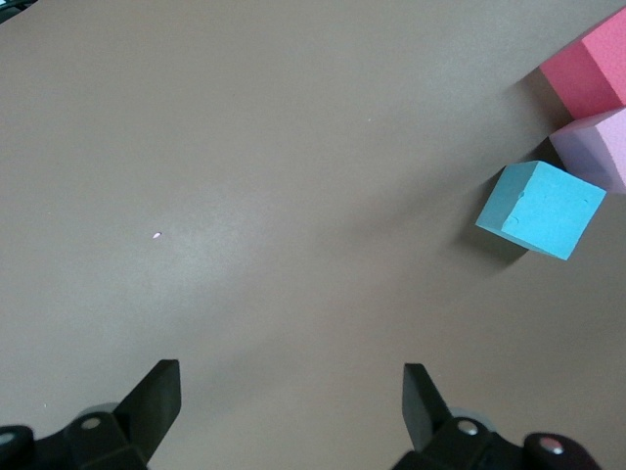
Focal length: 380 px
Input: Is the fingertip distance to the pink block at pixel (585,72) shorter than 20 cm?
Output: No.
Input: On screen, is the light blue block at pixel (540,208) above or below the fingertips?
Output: Above.
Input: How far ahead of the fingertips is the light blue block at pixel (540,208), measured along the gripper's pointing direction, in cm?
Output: 14.0 cm.
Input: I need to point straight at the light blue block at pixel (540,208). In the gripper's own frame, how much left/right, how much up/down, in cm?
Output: Right 18.7 cm; up 7.5 cm.
